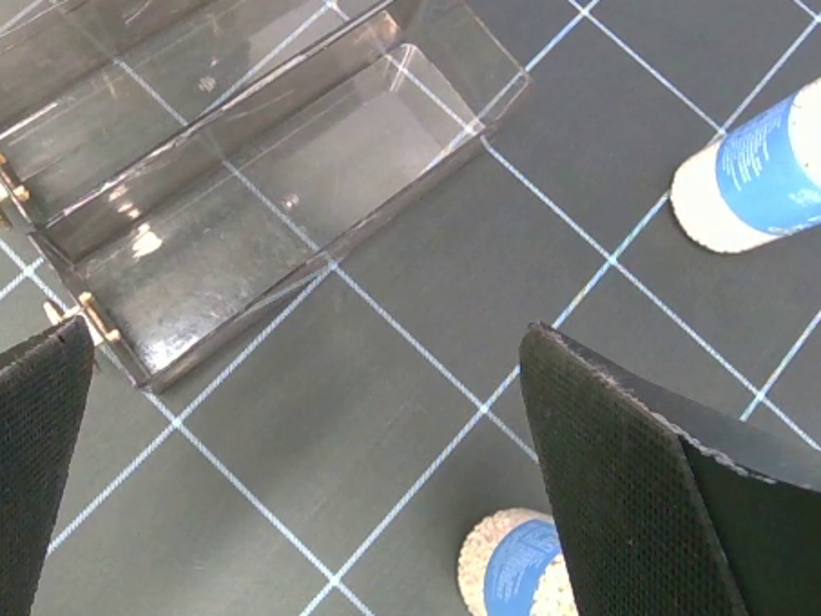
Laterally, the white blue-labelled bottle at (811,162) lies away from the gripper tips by 21 cm to the right.
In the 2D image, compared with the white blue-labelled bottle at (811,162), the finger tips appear lower.
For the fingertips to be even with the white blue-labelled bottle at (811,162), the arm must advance 14 cm.
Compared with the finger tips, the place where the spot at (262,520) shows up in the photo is lower.
